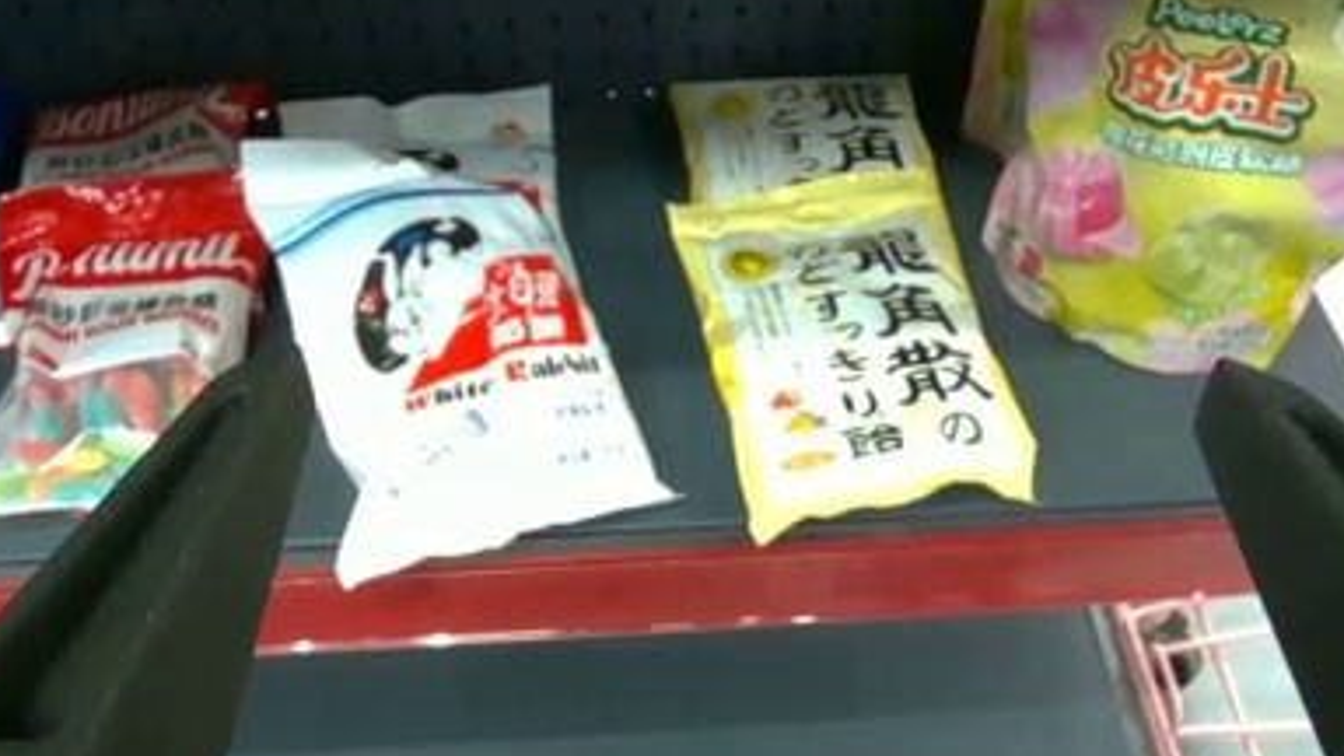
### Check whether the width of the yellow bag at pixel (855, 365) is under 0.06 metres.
no

